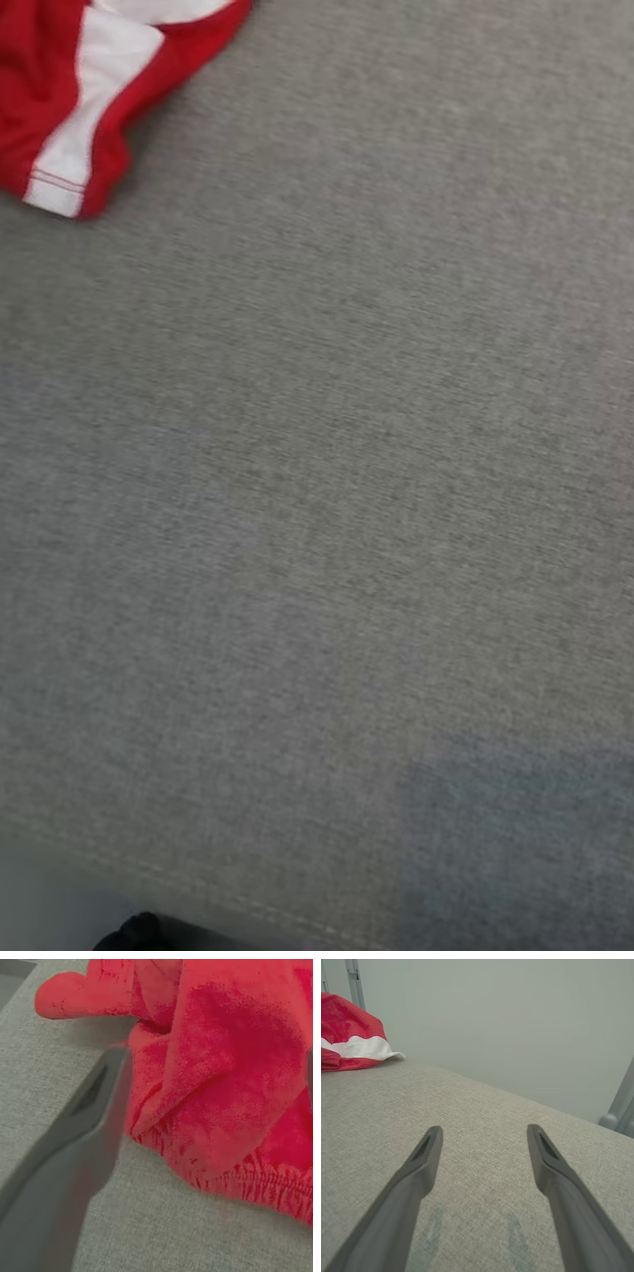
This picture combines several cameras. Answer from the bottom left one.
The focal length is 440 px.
1. How far is the point at (135, 1145) from me, looking through this camera? Report lengths in centimeters.
21.3 centimetres
2. How far is the point at (142, 1234) from me, looking through this camera? Report lengths in centimeters.
19.7 centimetres
3. How far is the point at (152, 1171) from me, looking through this camera? Report lengths in centimeters.
20.8 centimetres
4. How far is the point at (196, 1257) from me, looking through this camera? Report lengths in centimeters.
19.1 centimetres
